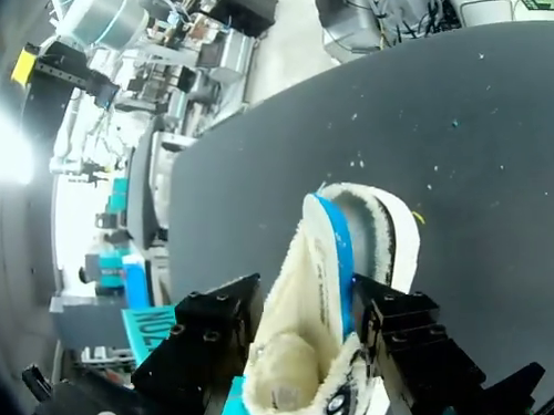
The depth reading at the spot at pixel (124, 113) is 2888 millimeters.
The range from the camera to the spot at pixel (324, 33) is 747 millimeters.
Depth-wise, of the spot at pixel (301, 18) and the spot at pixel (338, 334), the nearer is the spot at pixel (338, 334).
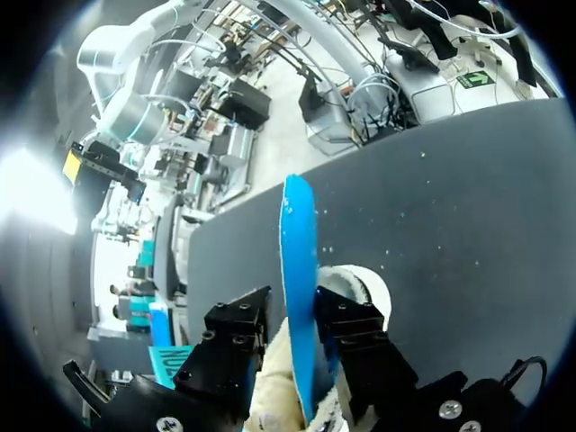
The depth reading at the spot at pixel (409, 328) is 124 millimeters.
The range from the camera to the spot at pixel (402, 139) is 163 millimeters.
